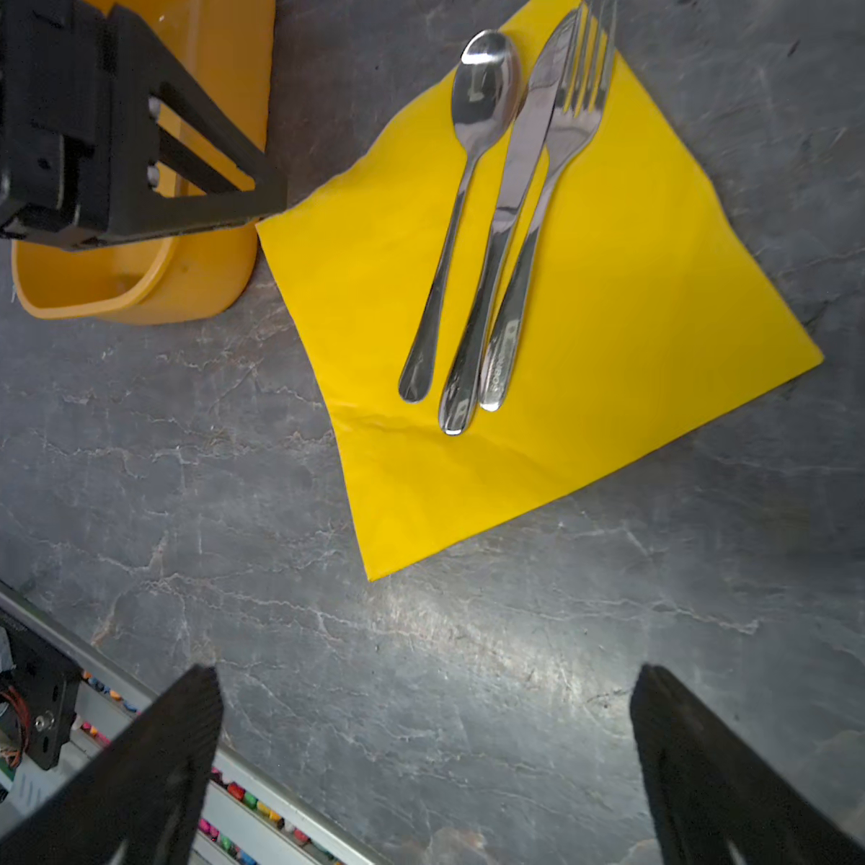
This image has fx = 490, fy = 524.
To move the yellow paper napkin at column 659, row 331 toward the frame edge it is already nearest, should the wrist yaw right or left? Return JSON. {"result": "left"}
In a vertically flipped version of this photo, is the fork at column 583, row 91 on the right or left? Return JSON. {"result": "right"}
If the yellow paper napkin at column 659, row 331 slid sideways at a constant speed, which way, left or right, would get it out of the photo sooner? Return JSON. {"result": "right"}
